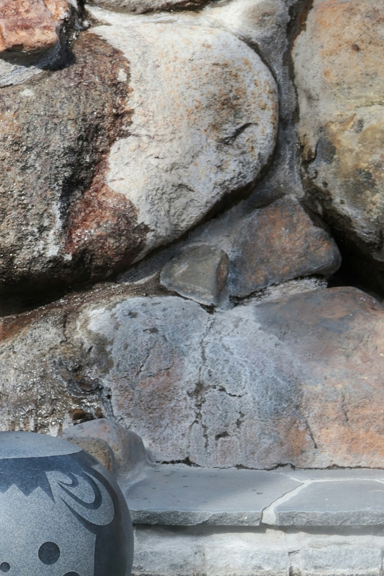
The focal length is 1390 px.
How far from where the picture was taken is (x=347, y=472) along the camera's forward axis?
15.5 ft

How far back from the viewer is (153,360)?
5.00 metres

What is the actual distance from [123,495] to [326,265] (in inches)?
95.1

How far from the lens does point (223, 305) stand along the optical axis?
211 inches

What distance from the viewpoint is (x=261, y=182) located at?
18.4ft

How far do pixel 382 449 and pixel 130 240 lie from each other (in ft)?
4.16

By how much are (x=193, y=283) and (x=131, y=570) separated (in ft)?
6.30

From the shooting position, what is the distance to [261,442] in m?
4.84

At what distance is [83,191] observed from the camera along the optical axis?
522 cm

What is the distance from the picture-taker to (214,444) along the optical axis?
487 centimetres

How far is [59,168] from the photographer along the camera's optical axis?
516 centimetres

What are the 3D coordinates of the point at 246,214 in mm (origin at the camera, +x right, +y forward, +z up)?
(218, 5597, 291)

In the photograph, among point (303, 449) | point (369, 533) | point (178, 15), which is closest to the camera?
point (369, 533)

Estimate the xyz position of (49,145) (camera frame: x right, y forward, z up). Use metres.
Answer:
(-0.51, 5.14, 0.51)

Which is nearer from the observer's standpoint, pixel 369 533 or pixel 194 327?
pixel 369 533

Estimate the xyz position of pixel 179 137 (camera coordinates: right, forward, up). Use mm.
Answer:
(-46, 5327, 562)

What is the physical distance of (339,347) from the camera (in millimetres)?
5047

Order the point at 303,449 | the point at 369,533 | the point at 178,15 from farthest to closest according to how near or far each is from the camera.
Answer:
the point at 178,15
the point at 303,449
the point at 369,533

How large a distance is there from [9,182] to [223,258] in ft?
2.87

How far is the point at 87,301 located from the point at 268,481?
116cm

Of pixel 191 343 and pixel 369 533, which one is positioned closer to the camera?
pixel 369 533

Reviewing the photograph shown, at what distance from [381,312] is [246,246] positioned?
641mm

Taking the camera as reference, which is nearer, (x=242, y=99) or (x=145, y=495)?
(x=145, y=495)
